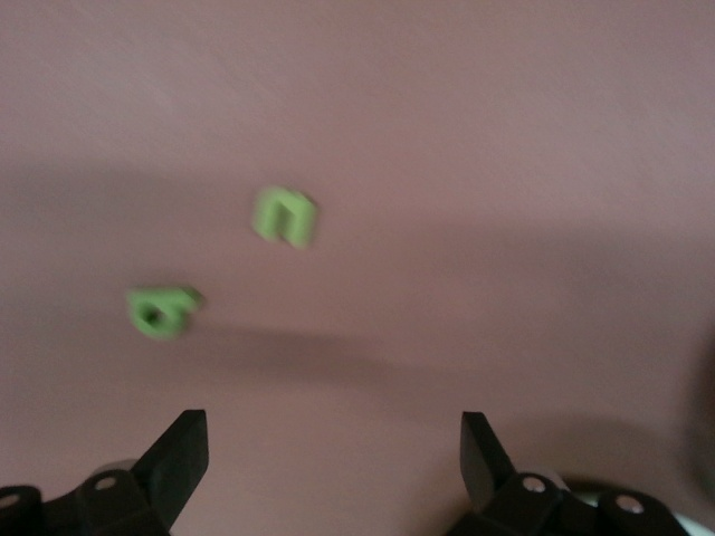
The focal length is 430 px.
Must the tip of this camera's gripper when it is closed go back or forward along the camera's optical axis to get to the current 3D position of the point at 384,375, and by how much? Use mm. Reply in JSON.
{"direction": "forward", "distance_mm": 72}

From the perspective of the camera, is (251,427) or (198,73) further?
(251,427)

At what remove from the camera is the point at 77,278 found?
225 millimetres

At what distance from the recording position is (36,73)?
20.1 centimetres

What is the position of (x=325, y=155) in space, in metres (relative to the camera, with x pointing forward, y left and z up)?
(0.208, 0.017, 0.056)

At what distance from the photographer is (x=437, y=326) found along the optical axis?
0.750 feet

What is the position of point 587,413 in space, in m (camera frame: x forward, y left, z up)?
(0.240, -0.126, -0.079)

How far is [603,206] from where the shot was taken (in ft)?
0.695

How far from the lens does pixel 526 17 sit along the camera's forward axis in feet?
0.631

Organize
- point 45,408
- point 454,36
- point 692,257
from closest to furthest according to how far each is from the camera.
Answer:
point 454,36
point 692,257
point 45,408

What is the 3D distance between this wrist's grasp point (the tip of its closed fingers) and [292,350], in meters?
0.077

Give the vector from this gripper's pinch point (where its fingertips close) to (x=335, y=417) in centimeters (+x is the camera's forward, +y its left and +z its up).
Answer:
(7.9, 0.4, -1.9)

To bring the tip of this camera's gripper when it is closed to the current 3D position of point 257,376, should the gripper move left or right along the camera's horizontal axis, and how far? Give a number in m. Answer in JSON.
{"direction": "left", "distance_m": 0.047}

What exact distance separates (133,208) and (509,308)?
19.9cm

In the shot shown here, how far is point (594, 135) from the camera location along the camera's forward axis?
8.03 inches

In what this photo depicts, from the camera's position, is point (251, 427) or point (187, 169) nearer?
point (187, 169)

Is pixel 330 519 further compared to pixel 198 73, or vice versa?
pixel 330 519

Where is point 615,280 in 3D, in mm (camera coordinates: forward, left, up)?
(221, -131, -4)

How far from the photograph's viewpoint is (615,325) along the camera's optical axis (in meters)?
0.227

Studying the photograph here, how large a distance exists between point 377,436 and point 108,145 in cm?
20.6

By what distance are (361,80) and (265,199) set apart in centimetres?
7.1

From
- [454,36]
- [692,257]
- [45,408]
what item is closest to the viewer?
[454,36]

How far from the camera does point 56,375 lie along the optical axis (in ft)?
0.787

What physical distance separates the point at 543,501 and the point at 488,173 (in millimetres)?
151

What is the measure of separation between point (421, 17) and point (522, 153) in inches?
3.05

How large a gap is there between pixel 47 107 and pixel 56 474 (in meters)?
0.208

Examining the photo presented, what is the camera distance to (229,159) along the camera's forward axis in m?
0.209
